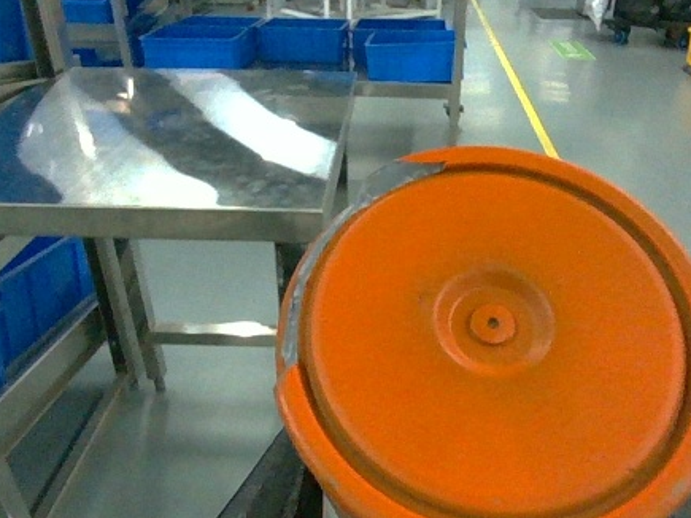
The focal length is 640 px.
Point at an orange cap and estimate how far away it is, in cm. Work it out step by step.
Location: (502, 394)
Edge pixels: (327, 243), (689, 494)
Size in the image = √((689 - 327)² + (494 - 243)²) = 441 px
Physical size ≈ 4.4 cm
Depth = focal length · physical size / size in the image = 640 · 4.4 / 441 = 6.4 cm
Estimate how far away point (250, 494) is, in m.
0.073
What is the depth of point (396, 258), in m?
0.068
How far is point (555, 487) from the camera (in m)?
0.061
